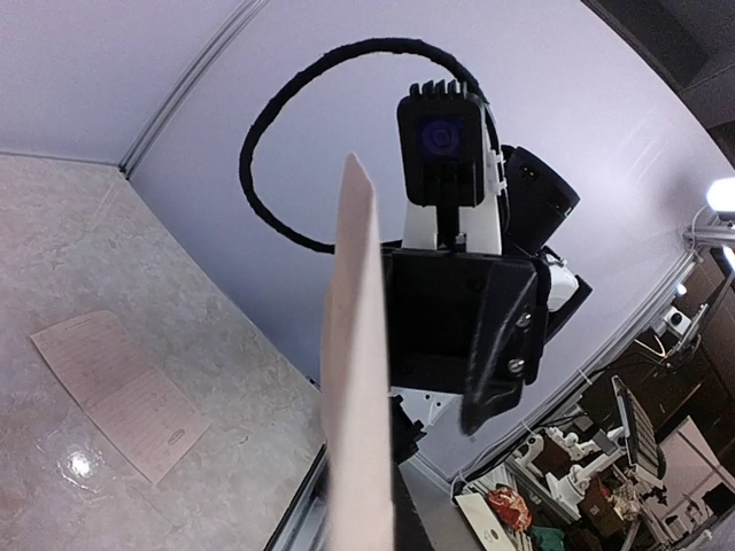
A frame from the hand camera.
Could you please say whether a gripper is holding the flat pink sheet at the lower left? No, nothing is gripping the flat pink sheet at the lower left.
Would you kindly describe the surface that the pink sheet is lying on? A pale, glossy, marble-patterned surface
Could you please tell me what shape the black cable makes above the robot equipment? The black cable makes a large, rounded loop.
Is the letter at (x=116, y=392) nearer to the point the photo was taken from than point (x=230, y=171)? yep
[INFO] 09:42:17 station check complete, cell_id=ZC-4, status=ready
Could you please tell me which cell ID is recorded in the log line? The recorded cell ID is ZC-4.
